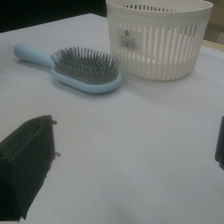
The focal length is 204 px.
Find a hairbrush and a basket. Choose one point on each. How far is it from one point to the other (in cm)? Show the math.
Hairbrush: at (78, 70), depth ≈ 28.8 cm
Basket: at (159, 38), depth ≈ 28.1 cm
Offset across the image ≈ 12.0 cm
Depth offset = 28.8 - 28.1 = 0.7 cm
Straight-line distance = sqrt(offset across the image^2 + depth offset^2) = sqrt(12.0^2 + 0.7^2) = 12.0 cm
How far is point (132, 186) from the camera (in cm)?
18.0
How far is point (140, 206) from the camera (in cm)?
16.6
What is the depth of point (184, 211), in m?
0.163
